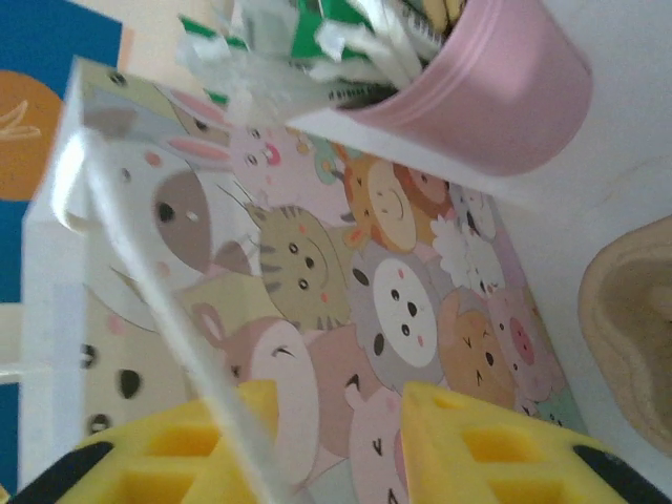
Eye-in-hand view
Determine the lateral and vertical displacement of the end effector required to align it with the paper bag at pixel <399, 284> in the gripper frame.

right: 2.8 centimeters, down: 2.7 centimeters

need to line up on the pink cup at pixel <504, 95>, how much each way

right: 8.3 centimeters, up: 5.0 centimeters

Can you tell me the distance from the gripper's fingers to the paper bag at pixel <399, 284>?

10.4 centimeters

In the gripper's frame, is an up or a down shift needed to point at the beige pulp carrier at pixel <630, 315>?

down

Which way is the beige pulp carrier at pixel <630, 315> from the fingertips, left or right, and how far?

right: 13.9 centimeters

